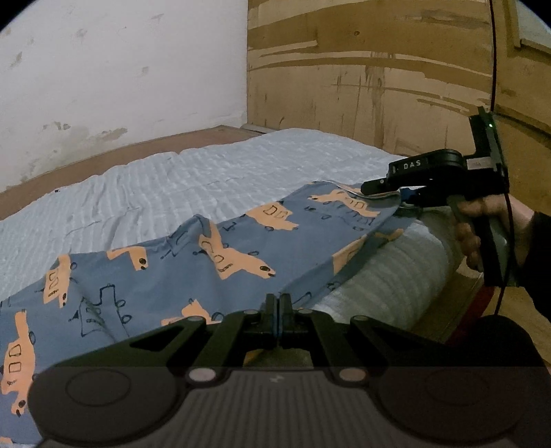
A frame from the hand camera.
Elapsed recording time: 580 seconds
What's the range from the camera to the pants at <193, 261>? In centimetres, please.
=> approximately 23.0cm
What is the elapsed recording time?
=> 580 seconds
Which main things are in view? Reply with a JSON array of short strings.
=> ["bed", "pale ribbed bed cover", "patterned garment", "hand", "black handheld device", "black gripper"]
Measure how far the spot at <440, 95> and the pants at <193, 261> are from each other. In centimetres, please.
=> approximately 78.7cm
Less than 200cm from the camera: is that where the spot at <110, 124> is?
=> yes
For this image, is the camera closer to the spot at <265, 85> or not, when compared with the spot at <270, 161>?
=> no
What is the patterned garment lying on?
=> A bed with a pale cover
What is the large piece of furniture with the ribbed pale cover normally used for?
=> It is normally used for sleeping or resting on.
